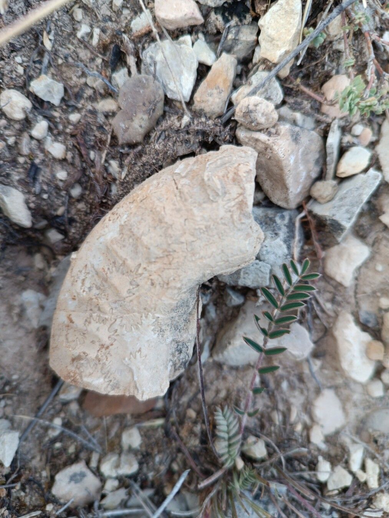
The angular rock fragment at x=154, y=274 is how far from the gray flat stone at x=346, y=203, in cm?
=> It comes to 8.6 cm.
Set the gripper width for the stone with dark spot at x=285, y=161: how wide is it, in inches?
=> Around 1.2 in across.
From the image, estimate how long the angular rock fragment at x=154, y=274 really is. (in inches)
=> I'd guess 3.9 in.
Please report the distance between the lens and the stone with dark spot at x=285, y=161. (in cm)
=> Maybe 17.3 cm.
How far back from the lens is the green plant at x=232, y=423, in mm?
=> Estimated at 184 mm.
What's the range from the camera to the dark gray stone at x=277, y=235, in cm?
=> Looks like 18.6 cm.
